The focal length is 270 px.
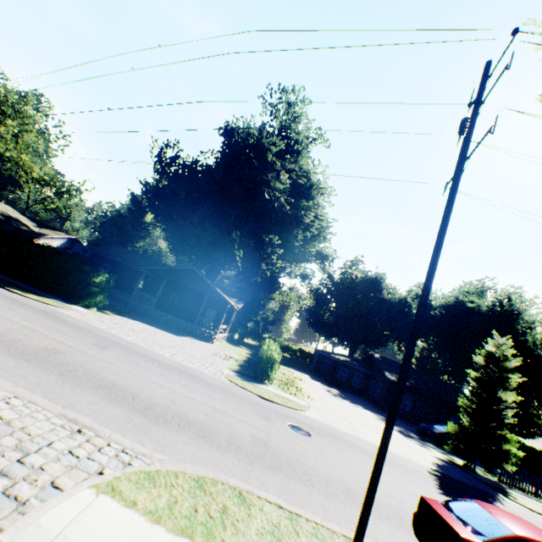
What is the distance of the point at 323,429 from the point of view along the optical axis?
13305 millimetres

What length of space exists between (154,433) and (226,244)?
25.2m

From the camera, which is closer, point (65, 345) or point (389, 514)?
point (389, 514)

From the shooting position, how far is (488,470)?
16312 millimetres

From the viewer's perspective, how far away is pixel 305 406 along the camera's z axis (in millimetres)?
16453

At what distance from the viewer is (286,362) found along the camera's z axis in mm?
39812

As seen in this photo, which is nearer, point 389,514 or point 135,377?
point 389,514

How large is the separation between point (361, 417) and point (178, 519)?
19.3 meters

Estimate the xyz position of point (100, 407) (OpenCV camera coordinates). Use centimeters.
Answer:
(-452, 362, 717)

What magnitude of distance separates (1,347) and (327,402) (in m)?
19.7

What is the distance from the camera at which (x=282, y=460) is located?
27.6ft

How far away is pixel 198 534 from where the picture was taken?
14.4ft

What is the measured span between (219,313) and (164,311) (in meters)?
6.43

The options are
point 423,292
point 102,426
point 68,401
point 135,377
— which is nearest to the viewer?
point 423,292

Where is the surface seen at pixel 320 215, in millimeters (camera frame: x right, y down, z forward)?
(8301, -9294, 45406)

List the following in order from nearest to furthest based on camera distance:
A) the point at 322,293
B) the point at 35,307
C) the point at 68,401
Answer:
1. the point at 68,401
2. the point at 35,307
3. the point at 322,293

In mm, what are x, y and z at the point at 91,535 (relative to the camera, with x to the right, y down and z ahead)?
(-2454, 3609, 3695)

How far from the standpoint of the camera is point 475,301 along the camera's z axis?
3866cm

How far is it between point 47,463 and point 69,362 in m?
5.50

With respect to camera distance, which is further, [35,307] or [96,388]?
[35,307]

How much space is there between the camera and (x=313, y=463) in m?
9.05

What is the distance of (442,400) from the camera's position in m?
29.5

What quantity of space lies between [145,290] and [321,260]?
29509mm
